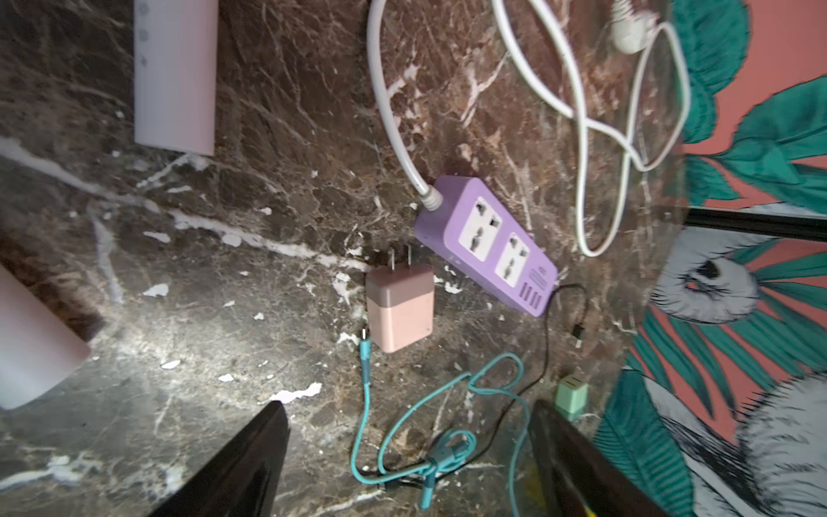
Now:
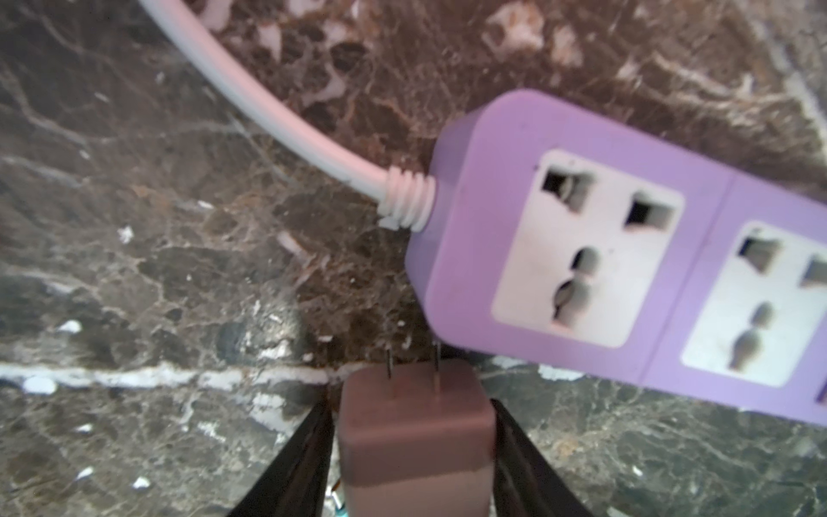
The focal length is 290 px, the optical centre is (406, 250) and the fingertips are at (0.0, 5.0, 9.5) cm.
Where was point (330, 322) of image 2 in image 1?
[380, 243]
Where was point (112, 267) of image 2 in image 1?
[301, 187]
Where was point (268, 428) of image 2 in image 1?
[338, 293]
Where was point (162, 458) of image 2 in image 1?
[278, 301]
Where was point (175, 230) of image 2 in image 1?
[336, 179]
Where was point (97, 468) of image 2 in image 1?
[238, 302]
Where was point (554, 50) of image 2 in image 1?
[472, 163]
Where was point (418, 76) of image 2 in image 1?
[435, 155]
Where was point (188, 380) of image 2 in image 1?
[311, 256]
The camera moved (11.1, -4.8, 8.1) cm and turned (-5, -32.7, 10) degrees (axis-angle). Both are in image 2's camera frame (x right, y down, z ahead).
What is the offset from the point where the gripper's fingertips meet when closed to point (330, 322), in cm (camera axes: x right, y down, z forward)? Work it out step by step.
Match in image 1: (380, 243)
Lens distortion: small
Corrected for the turn = (380, 243) rotated by (5, 32.7, -10) degrees = (553, 204)
Parallax in x = 553 − 330 = 223 px
Pixels from centre = 553 − 406 = 147 px
Depth = (focal length × move right − pixels from centre × move ahead) ÷ parallax = (290 × 11.1 − 147 × 8.1) ÷ 223 = (3219 − 1190.7) ÷ 223 = 2028.3 ÷ 223 = 9.1 cm
Right of the camera ≈ -2.4 cm
Down from the camera ≈ 2.1 cm
From the fingertips = (right, down, depth) − fingertips = (-2.4, 2.1, 9.1) − (0.0, 5.0, 9.5) = (-2.4, -2.9, -0.4) cm
Between the fingers? no
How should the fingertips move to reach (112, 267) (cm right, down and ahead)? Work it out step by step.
Match in image 1: (301, 187)
Lens distortion: small
Corrected for the turn = (301, 187) rotated by (5, 32.7, -10) degrees = (459, 167)
Parallax in x = 459 − 112 = 347 px
Pixels from centre = 459 − 406 = 53 px
Depth = (focal length × move right − pixels from centre × move ahead) ÷ parallax = (290 × 11.1 − 53 × 8.1) ÷ 347 = (3219 − 429.3) ÷ 347 = 2789.7 ÷ 347 = 8.0 cm
Right of the camera = (x − centre x) × depth ÷ focal length = (112 − 406) × 8.0 ÷ 290 = -8.1 cm
Down from the camera = (y − centre y) × depth ÷ focal length = (267 − 250) × 8.0 ÷ 290 = 0.5 cm
From the fingertips = (right, down, depth) − fingertips = (-8.1, 0.5, 8.0) − (0.0, 5.0, 9.5) = (-8.1, -4.5, -1.5) cm
Between the fingers? no
